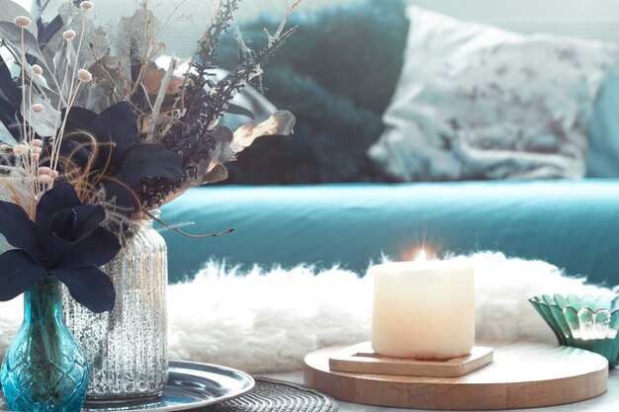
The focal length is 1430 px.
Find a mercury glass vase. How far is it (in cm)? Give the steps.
Pixel: (130, 323)
Edge pixels: (116, 400), (143, 216)
Apparent span = sqrt((143 - 116)^2 + (400 - 216)^2) = 186 px
Actual span ≈ 16.2 cm
Depth = focal length * actual span / apparent span = 1430 * 16.2 / 186 = 124.5 cm
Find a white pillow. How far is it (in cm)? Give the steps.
Pixel: (489, 103)
Edge pixels: (385, 117), (598, 87)
Apparent span = sqrt((598 - 385)^2 + (117 - 87)^2) = 215 px
Actual span ≈ 48.7 cm
Depth = focal length * actual span / apparent span = 1430 * 48.7 / 215 = 323.9 cm
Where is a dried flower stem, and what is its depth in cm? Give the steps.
Pixel: (183, 232)
Edge pixels: (142, 211), (231, 232)
Apparent span = sqrt((231 - 142)^2 + (232 - 211)^2) = 91 px
Actual span ≈ 7.9 cm
Depth = focal length * actual span / apparent span = 1430 * 7.9 / 91 = 124.1 cm
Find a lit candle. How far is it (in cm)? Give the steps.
Pixel: (423, 309)
Edge pixels: (374, 307), (474, 311)
Apparent span = sqrt((474 - 374)^2 + (311 - 307)^2) = 100 px
Actual span ≈ 9.6 cm
Depth = focal length * actual span / apparent span = 1430 * 9.6 / 100 = 137.3 cm
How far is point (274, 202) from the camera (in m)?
2.586
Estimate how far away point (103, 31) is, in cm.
124.2
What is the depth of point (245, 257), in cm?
243.1
